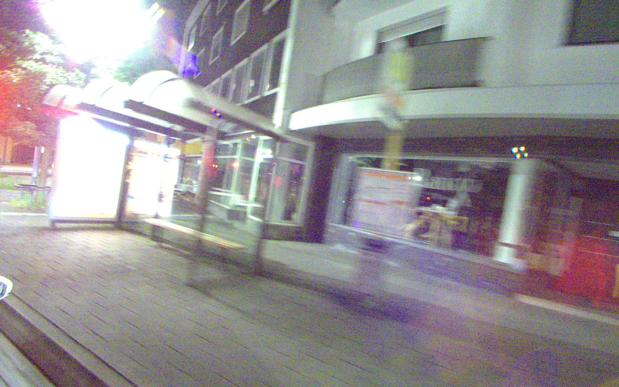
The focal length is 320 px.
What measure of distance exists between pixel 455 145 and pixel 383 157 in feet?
7.50

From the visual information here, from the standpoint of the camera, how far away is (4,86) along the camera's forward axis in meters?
8.94

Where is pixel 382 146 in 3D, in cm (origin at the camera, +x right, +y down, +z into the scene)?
(191, -144, 851)

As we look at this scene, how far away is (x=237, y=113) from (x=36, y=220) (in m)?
6.21

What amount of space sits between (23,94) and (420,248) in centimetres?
1026

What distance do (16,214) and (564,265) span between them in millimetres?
13290

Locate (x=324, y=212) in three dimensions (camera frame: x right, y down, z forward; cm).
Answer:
(43, 31, 987)

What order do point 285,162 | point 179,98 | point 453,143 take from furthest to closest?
point 285,162 → point 453,143 → point 179,98

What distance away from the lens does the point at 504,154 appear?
250 inches

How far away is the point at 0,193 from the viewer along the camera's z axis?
37.6 feet

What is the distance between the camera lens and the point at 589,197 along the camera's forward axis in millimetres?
7403

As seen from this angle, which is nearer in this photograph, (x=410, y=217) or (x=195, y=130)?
(x=410, y=217)

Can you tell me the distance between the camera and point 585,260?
290 inches

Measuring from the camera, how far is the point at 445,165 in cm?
1230

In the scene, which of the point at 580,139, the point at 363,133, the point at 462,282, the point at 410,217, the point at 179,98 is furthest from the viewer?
the point at 363,133

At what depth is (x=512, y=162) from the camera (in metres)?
6.69

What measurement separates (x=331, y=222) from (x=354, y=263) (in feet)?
7.67

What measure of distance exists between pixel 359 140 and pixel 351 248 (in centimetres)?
298

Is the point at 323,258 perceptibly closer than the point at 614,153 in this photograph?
No

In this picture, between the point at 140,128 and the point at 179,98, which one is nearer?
the point at 179,98

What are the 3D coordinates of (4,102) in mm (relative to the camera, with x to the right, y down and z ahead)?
(-7792, -2452, 8104)

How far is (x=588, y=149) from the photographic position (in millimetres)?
5561

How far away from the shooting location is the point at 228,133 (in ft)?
20.6
